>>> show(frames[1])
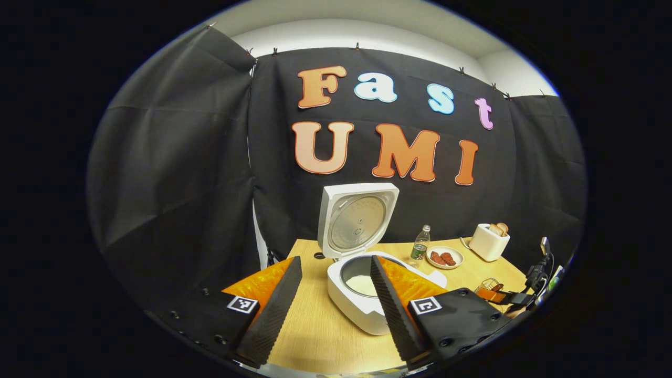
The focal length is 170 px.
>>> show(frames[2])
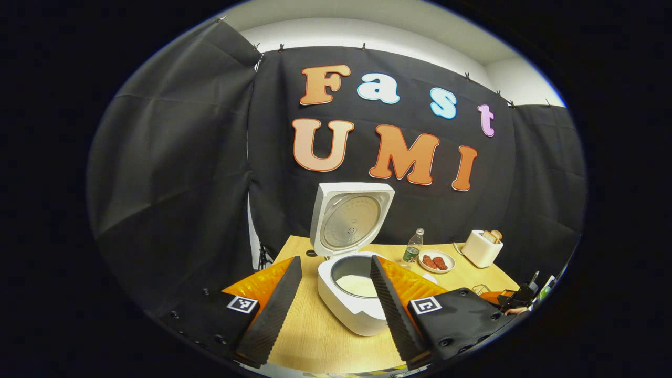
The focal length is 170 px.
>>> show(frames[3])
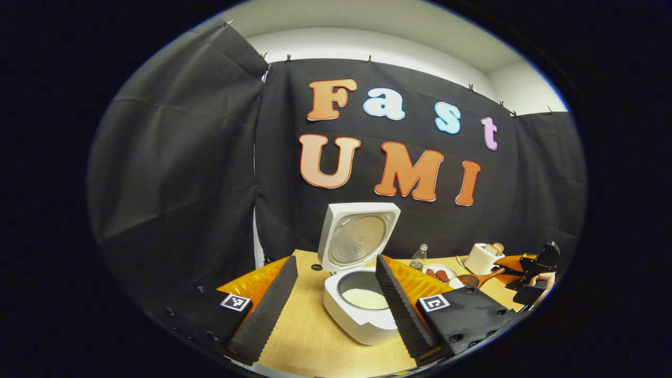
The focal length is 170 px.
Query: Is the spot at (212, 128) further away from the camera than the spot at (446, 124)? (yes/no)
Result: no
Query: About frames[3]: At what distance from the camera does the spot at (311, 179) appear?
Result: 90.5 cm
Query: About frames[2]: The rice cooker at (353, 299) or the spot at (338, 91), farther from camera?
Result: the spot at (338, 91)
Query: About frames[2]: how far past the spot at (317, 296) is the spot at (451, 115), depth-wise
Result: 25.8 cm
